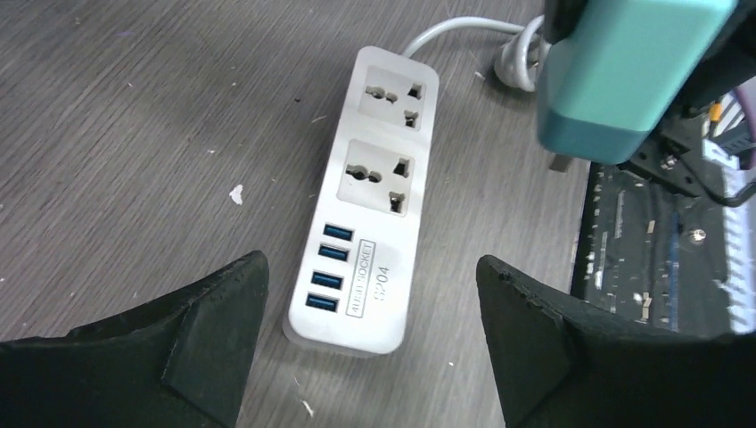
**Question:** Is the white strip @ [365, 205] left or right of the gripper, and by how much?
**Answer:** Left by 0.003m

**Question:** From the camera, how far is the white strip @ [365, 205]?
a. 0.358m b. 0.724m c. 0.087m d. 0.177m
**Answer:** d

